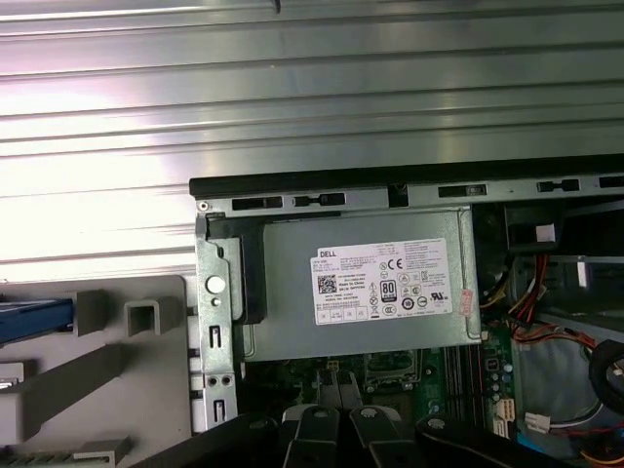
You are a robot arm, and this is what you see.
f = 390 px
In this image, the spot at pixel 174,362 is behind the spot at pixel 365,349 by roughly 0.147 meters.
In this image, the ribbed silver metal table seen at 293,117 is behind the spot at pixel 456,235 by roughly 0.162 meters.
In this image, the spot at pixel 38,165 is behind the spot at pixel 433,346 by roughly 0.156 meters.
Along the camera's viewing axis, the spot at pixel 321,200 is 0.208 meters out.
